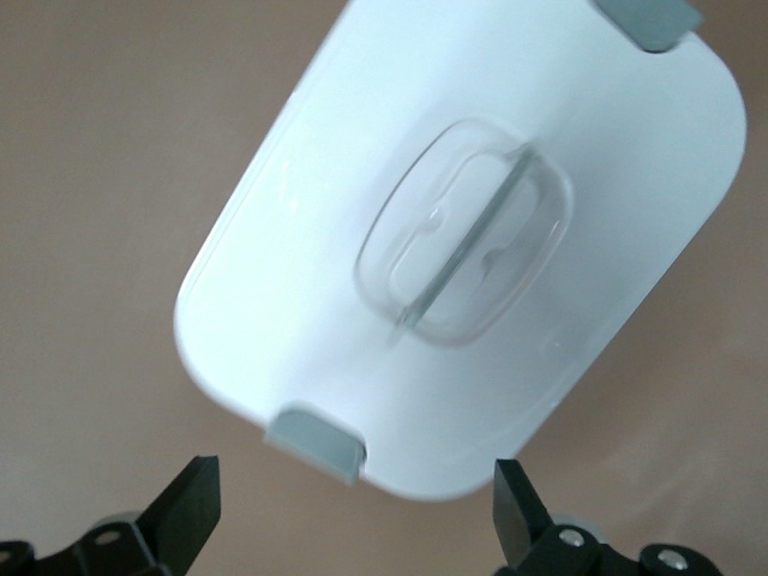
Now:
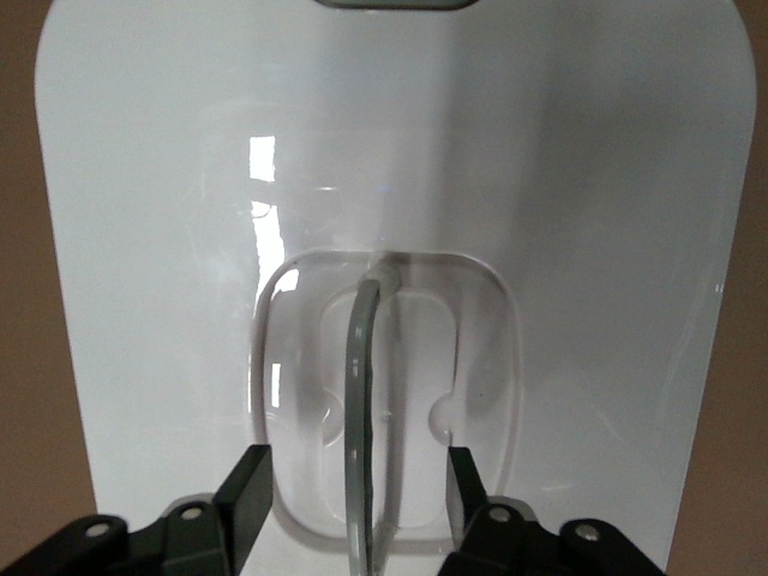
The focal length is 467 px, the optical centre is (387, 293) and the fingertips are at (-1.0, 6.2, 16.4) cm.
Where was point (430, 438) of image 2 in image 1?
[478, 266]
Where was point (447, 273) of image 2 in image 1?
[547, 181]
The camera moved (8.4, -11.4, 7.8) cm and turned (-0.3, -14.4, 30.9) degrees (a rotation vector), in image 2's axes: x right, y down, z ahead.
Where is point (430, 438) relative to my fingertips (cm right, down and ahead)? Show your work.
Same point in image 1: (478, 266)
Lens distortion: small
Without the rotation = (478, 266) rotated by (0.3, 14.4, -30.9) degrees = (572, 182)
Disparity in y = 182 - 438 = -256 px
Pixels from centre = 182 - 293 = -111 px
Depth = (focal length * move down - pixels from centre * move ahead) / disparity = (467 * (-11.4) - (-111) * 7.8) / (-256) = (-5323.8 - (-865.8)) / (-256) = -4458 / (-256) = 17.4 cm
Right of the camera = (x - centre x) * depth / focal length = (430 - 387) * 17.4 / 467 = 1.6 cm
Down from the camera = (y - centre y) * depth / focal length = (438 - 293) * 17.4 / 467 = 5.4 cm
From the fingertips = (right, down, depth) - fingertips = (1.6, 5.4, 17.4) - (-1.0, 6.2, 16.4) = (2.6, -0.8, 1.0) cm
Is that point where the fingertips would close? maybe
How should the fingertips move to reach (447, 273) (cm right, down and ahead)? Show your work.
Same point in image 1: (547, 181)
Lens distortion: small
Without the rotation = (547, 181) rotated by (0.3, 14.4, -30.9) degrees = (593, 60)
Disparity in y = 60 - 273 = -213 px
Pixels from centre = 60 - 293 = -233 px
Depth = (focal length * move down - pixels from centre * move ahead) / disparity = (467 * (-11.4) - (-233) * 7.8) / (-213) = (-5323.8 - (-1817.4)) / (-213) = -3506.4 / (-213) = 16.5 cm
Right of the camera = (x - centre x) * depth / focal length = (447 - 387) * 16.5 / 467 = 2.1 cm
Down from the camera = (y - centre y) * depth / focal length = (273 - 293) * 16.5 / 467 = -0.7 cm
From the fingertips = (right, down, depth) - fingertips = (2.1, -0.7, 16.5) - (-1.0, 6.2, 16.4) = (3.1, -6.9, 0.1) cm
Is that point where the fingertips would close? no
